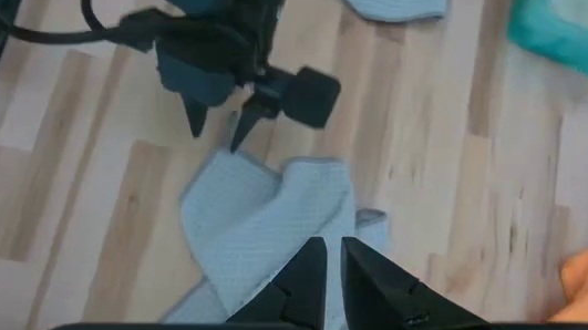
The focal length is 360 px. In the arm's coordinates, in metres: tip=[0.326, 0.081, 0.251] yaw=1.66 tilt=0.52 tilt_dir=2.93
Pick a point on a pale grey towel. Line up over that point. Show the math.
Pale grey towel: at (265, 236)
Spot straight below the gripper: (266, 238)
Gap right in the image ~ -0.002 m
Gap up in the image ~ 0.002 m
Image right, in the arm's axes = (cos(yaw), sin(yaw)) = (cos(1.66), sin(1.66)) = (-0.089, 0.996)
Image up, in the arm's axes = (-sin(yaw), cos(yaw)) = (-0.996, -0.089)
Move = gap right * image right + gap up * image up = -0.002 * (-0.089, 0.996) + 0.002 * (-0.996, -0.089) = (-0.002, -0.002) m
New position = tip + move = (0.326, 0.081) + (-0.002, -0.002) = (0.324, 0.079) m
Distance to move = sqrt((-0.002)**2 + (-0.002)**2) = 0.003 m
Lined up to begin with (within 0.02 m)? 0.003 < 0.02, so yes
